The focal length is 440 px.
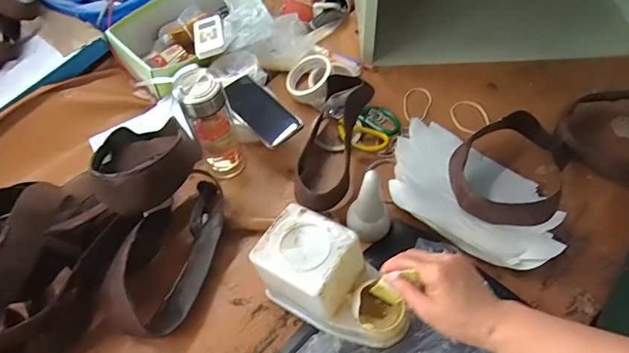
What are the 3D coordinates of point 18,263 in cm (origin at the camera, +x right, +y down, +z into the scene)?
(-35.5, 10.5, 53.2)

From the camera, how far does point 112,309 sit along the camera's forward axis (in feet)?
1.90

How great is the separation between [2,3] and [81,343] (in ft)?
2.11

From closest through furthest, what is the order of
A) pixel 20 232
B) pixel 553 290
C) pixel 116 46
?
pixel 20 232
pixel 553 290
pixel 116 46

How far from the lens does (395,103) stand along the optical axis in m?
0.85

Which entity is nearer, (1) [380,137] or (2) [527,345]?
(2) [527,345]

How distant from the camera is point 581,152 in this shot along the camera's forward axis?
71.5cm

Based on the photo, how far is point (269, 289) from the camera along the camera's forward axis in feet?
2.09

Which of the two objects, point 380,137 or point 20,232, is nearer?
point 20,232

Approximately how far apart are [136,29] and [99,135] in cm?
23.6

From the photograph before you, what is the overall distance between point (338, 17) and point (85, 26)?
1.654 feet

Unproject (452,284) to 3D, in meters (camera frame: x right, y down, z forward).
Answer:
(0.139, 0.109, 0.438)

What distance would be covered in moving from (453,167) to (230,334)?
16.75 inches

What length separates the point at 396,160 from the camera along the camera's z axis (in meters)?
0.75

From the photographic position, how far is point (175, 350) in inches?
24.08

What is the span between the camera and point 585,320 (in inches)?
23.98

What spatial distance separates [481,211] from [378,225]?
0.507 ft

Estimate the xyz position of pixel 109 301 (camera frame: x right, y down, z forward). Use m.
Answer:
(-0.272, 0.166, 0.586)

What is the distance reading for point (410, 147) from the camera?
758 millimetres

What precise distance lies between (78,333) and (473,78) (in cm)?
80.0

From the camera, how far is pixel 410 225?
69.0 cm

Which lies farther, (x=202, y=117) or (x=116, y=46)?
(x=116, y=46)

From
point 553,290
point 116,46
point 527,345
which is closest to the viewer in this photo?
point 527,345
